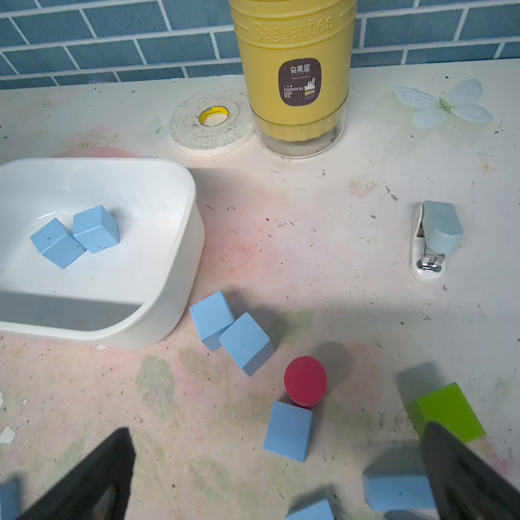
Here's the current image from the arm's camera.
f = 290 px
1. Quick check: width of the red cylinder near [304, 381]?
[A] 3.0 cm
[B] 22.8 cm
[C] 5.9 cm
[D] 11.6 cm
A
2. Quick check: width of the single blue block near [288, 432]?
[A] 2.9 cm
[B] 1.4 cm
A
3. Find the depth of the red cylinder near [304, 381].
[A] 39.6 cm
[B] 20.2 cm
B
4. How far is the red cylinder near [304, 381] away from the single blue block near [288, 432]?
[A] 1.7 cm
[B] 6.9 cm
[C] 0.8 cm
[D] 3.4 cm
D
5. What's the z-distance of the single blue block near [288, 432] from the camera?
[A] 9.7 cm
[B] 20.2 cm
B
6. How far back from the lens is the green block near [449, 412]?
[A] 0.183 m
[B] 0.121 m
A
